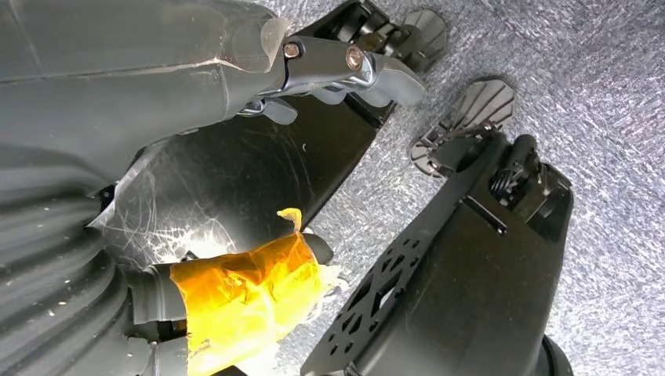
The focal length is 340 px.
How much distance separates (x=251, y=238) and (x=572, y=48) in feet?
1.986

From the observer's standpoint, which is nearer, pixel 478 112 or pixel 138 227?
pixel 138 227

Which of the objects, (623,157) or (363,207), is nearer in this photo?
(623,157)

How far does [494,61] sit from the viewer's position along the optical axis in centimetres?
58.3

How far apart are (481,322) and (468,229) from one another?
0.061m

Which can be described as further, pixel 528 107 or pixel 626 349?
pixel 626 349

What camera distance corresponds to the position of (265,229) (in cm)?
19.1

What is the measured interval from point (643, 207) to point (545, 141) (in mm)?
220

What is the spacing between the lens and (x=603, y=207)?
643 millimetres

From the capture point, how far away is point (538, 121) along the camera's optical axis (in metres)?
0.607

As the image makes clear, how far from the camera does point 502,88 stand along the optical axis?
0.589 m

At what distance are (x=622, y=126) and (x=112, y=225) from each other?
2.392 feet

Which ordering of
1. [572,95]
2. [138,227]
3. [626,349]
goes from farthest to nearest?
[626,349], [572,95], [138,227]

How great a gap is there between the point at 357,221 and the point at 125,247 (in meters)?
0.724

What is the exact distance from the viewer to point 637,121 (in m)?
0.553

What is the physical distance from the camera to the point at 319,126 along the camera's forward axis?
0.707ft

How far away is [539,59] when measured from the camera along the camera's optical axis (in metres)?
0.557

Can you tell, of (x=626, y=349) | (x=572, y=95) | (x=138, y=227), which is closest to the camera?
(x=138, y=227)

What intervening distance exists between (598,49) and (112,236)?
26.81 inches

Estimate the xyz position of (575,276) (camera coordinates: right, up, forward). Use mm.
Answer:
(534, -191, 741)

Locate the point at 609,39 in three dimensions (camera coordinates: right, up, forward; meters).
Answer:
(0.422, 0.233, 0.512)

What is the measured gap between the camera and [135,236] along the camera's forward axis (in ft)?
0.611

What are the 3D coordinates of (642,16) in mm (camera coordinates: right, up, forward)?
(448, 254, 488)
